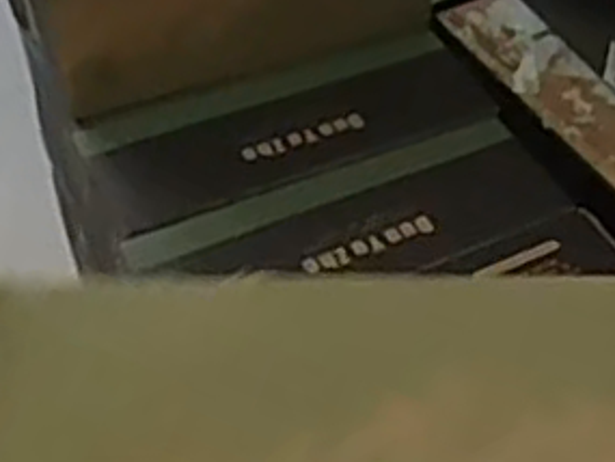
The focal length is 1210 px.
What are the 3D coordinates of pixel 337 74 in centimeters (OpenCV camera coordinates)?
(2.7, -13.4, 104.6)

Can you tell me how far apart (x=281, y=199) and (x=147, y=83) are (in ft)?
0.481

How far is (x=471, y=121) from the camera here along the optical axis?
3.332 feet

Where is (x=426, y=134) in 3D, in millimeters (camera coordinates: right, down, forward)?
(98, -80, 1005)

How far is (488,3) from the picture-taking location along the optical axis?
1166 millimetres

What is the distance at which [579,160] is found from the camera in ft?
3.358

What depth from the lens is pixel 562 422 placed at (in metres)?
0.438

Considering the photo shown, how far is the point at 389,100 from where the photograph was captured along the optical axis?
3.391 feet

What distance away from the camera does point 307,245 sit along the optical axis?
0.932m

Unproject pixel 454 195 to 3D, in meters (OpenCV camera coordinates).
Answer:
(0.116, -0.028, 0.957)

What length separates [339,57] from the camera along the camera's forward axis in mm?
1049

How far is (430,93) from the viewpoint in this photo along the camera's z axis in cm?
103.7

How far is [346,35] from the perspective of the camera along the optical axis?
1.037 metres

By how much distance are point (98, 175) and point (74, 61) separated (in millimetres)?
99

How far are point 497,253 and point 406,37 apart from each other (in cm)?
25.1
